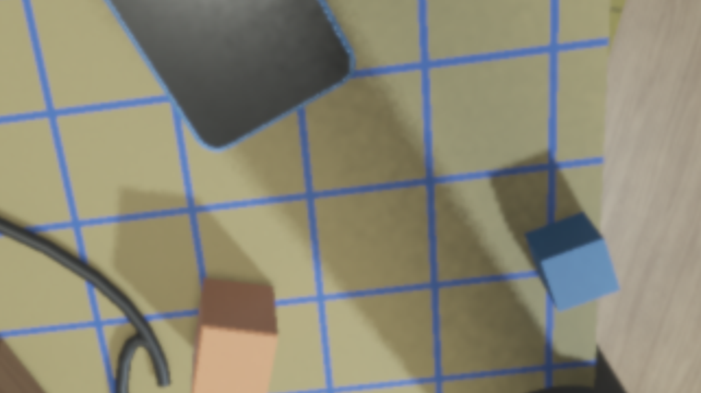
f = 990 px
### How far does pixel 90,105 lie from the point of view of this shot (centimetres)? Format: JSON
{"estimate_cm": 38.5}

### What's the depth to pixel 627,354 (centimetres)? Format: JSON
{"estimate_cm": 159.1}

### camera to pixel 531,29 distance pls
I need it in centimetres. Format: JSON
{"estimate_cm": 39.5}

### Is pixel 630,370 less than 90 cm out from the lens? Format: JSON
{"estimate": false}

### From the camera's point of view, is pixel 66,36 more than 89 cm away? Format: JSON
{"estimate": false}

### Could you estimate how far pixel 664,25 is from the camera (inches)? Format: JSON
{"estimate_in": 54.2}

